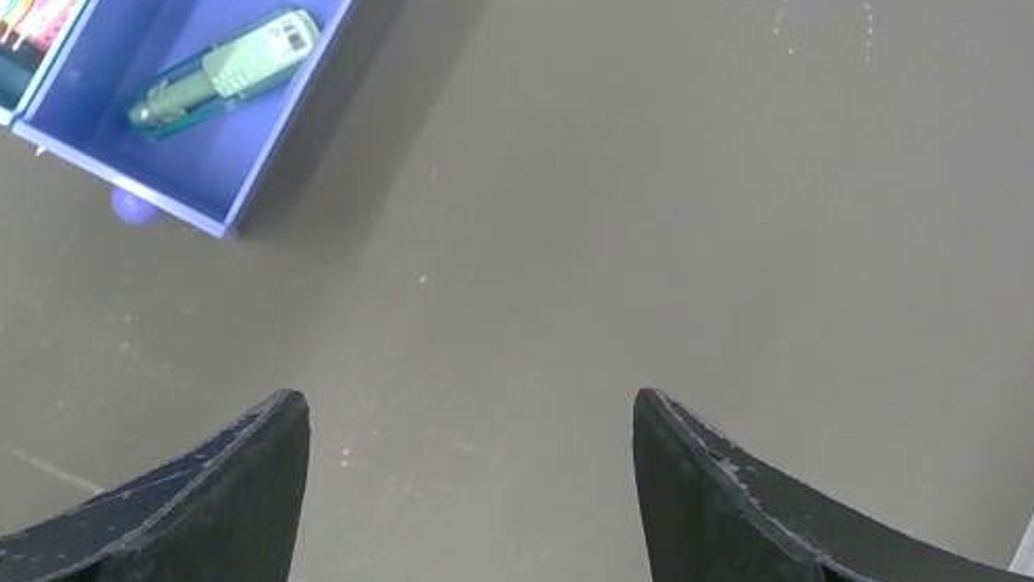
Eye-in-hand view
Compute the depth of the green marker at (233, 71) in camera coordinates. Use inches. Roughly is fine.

The green marker at (233, 71) sits about 13 in away.

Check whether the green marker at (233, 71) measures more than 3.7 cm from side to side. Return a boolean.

false

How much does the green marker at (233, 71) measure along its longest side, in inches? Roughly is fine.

around 3 in

